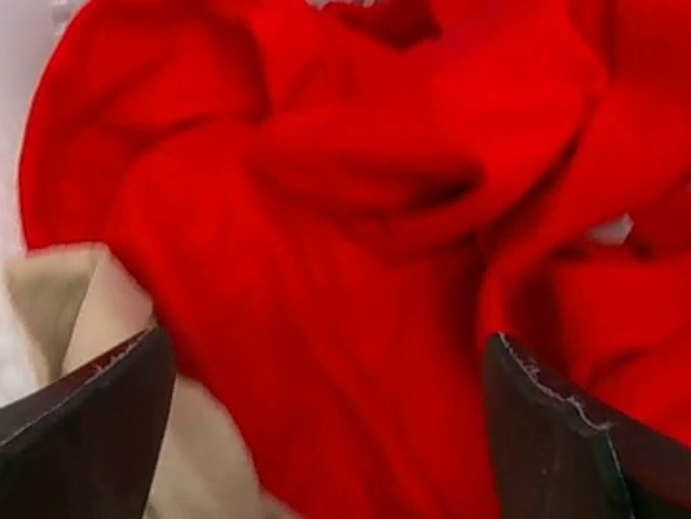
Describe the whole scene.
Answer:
A bright red cloth lies in loose folds across most of the view, with a beige cloth at the lower left. Parts of a pale surface show at the left edge and through small gaps. Two dark gripper fingers reach in from the bottom corners.
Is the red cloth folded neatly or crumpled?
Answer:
It is crumpled.
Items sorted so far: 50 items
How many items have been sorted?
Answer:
50 items
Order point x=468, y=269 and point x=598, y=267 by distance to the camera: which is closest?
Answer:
Point x=598, y=267
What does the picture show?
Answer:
A close-up of crumpled red fabric with some beige fabric at the lower left, seen between two dark gripper fingers.
